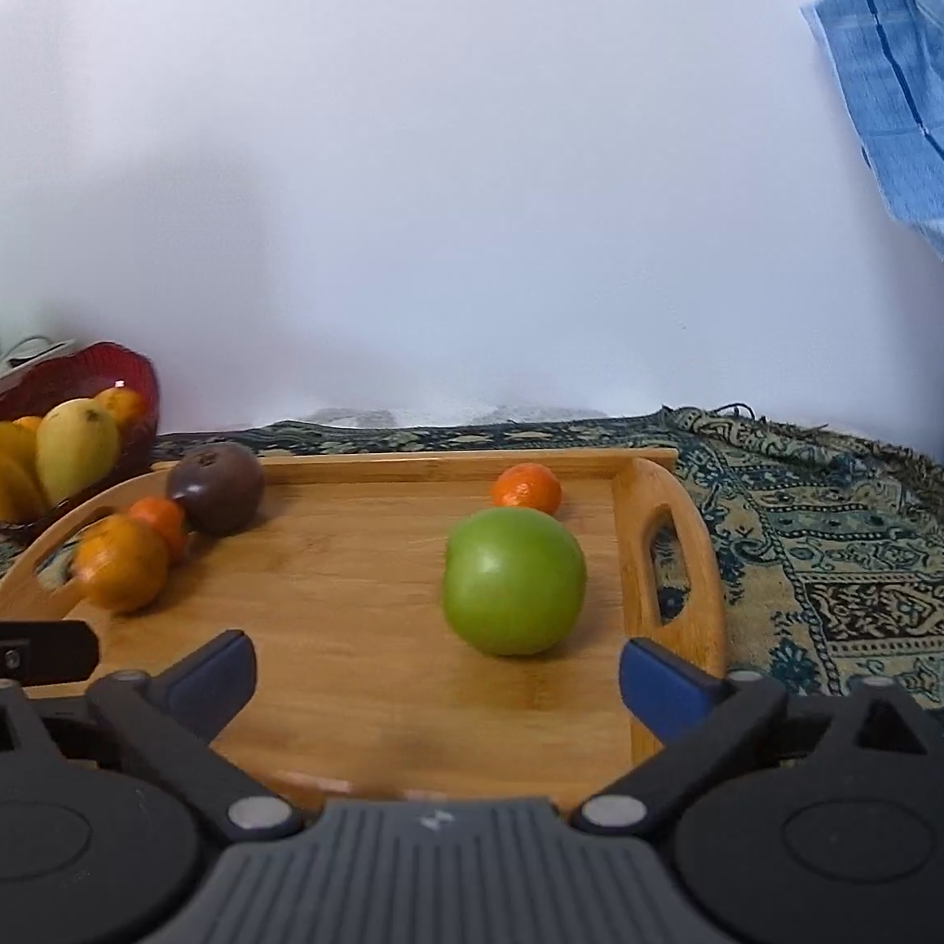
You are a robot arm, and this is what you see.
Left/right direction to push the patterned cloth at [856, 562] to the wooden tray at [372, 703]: left.
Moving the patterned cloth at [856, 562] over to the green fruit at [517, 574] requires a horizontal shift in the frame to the left.
